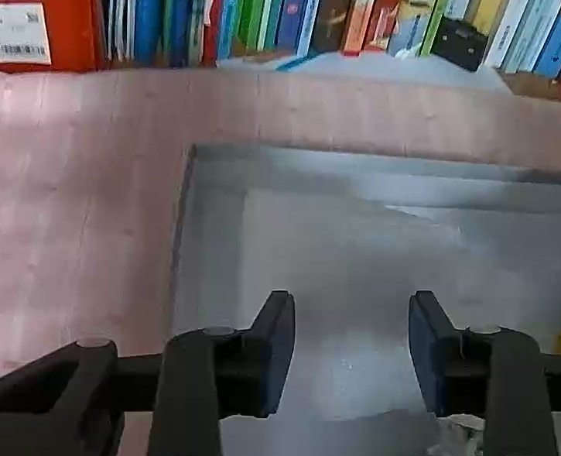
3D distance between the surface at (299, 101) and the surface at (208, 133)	6.5cm.
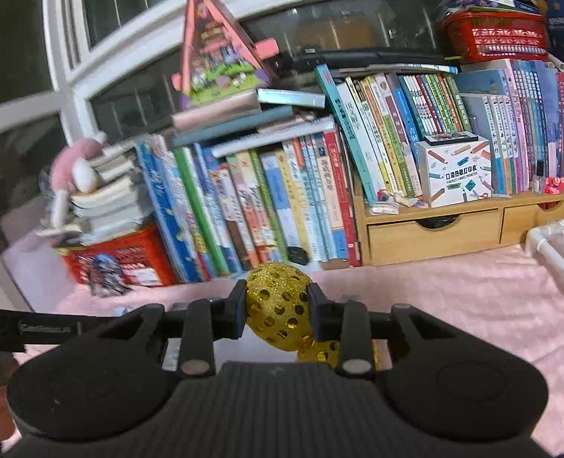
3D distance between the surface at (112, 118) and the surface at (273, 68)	60.5cm.
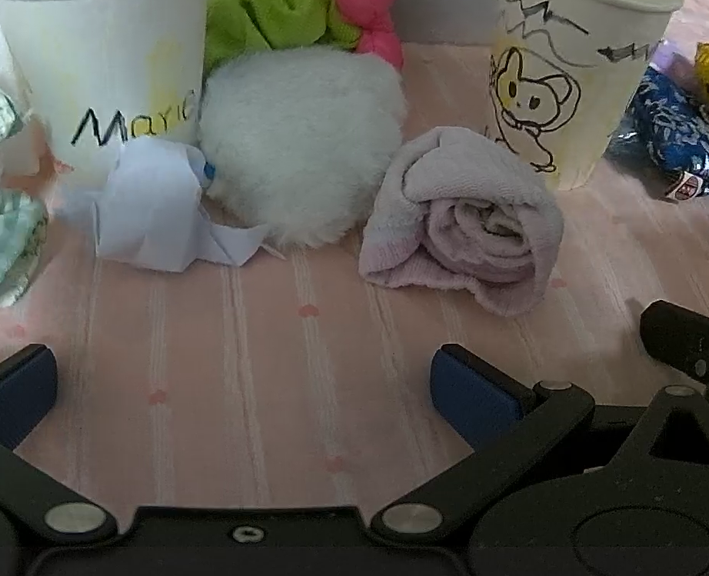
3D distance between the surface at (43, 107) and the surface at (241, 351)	9.5cm.
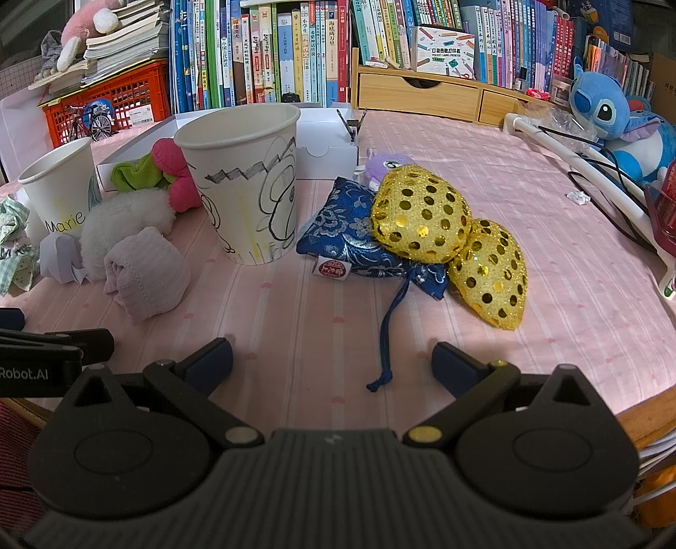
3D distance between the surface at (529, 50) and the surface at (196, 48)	67.2cm.
